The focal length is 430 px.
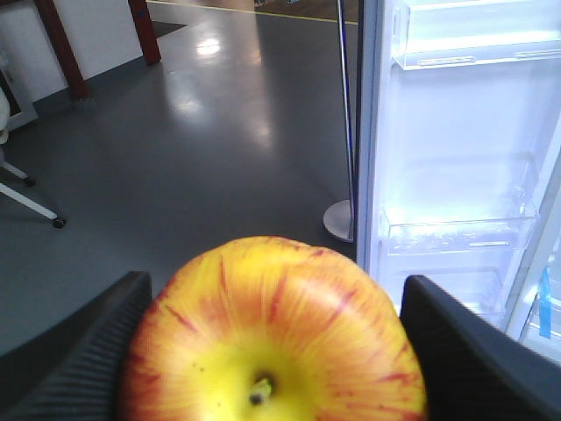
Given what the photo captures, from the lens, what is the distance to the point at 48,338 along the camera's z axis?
79 millimetres

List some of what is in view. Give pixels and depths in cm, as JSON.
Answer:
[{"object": "apple", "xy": [273, 299], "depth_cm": 8.8}]

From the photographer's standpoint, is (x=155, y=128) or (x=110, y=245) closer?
(x=110, y=245)

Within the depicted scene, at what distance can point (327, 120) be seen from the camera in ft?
8.85

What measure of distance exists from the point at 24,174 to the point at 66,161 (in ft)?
0.92

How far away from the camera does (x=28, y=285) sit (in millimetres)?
1829

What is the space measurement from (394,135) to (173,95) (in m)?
2.80

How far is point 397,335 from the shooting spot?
0.296 feet

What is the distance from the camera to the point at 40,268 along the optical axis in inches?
75.02

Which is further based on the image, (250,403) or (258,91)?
(258,91)

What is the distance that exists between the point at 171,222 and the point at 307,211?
64.4 cm

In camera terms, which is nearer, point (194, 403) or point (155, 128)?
point (194, 403)

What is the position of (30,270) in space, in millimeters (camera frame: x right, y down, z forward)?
(-1087, 324, 1903)

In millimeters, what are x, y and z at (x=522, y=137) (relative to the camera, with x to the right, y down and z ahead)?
(428, -104, 778)

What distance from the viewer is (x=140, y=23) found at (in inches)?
137.93

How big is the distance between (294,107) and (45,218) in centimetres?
161.8

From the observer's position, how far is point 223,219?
2037 millimetres

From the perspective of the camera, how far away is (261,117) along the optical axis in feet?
9.30
